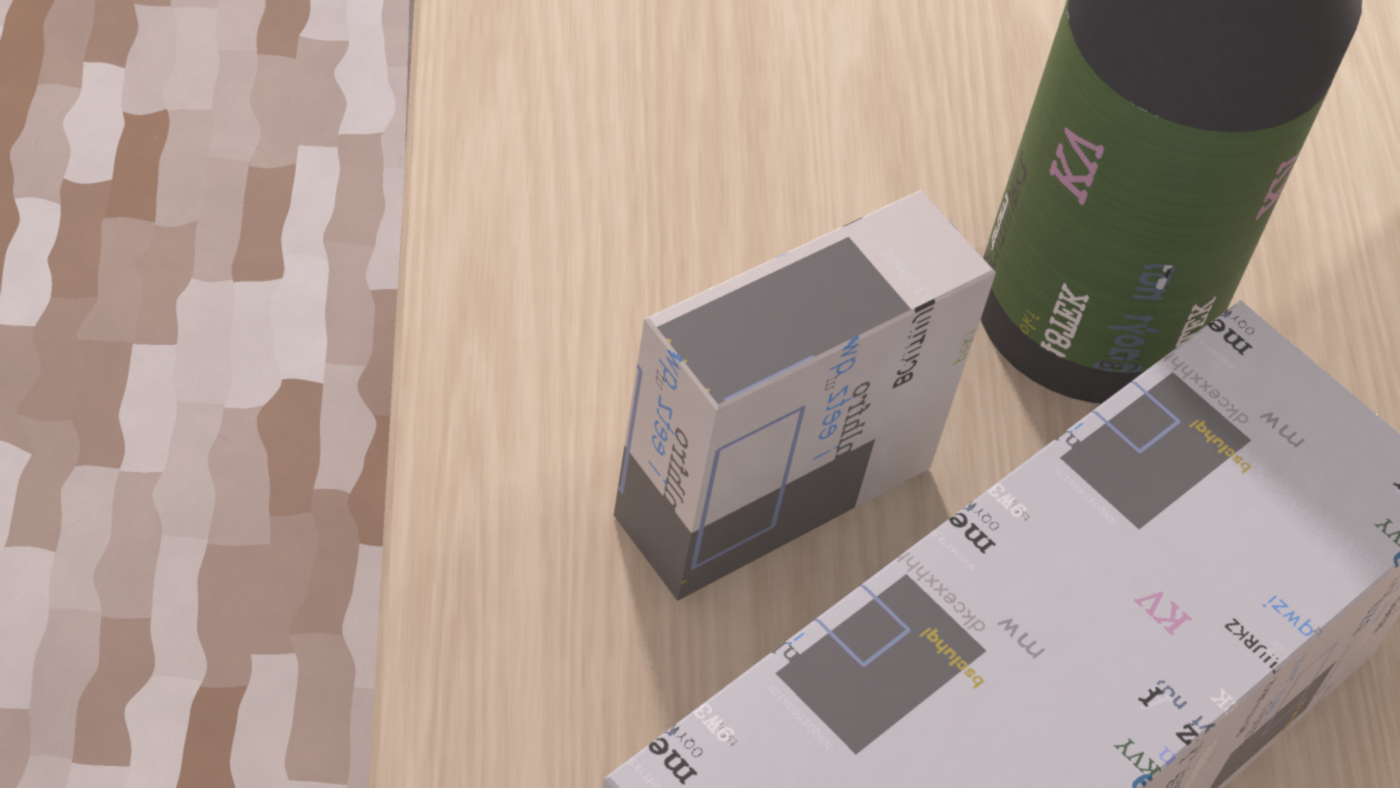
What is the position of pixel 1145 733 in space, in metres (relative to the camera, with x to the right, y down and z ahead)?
(0.096, 0.073, 0.537)

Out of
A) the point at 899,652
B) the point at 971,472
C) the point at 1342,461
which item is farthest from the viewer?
the point at 971,472

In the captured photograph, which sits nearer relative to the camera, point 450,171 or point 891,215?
point 891,215

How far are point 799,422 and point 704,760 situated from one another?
103mm

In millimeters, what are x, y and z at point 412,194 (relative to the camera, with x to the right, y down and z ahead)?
(-80, -56, 699)

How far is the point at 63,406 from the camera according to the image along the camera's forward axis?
4.879 ft

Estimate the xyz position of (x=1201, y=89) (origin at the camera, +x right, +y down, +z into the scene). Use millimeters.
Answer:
(117, -71, 583)

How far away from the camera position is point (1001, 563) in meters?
0.559

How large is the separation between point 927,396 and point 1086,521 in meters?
0.072

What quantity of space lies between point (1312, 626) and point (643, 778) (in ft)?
0.513

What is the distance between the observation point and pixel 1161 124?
0.595 m

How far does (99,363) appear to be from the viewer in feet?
4.948

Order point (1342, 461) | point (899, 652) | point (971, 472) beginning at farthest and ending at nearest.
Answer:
1. point (971, 472)
2. point (1342, 461)
3. point (899, 652)

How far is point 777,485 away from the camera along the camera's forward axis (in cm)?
61.3

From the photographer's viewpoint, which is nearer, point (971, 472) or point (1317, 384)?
point (1317, 384)

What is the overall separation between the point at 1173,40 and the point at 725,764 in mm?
198

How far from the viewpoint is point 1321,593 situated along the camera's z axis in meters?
0.564

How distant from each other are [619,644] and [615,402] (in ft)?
0.242

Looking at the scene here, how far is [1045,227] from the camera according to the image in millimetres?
645

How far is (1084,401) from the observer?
68.3cm

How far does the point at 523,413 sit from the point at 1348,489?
21.3 cm

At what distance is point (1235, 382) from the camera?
1.957 feet

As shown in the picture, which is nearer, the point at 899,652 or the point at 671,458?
the point at 899,652
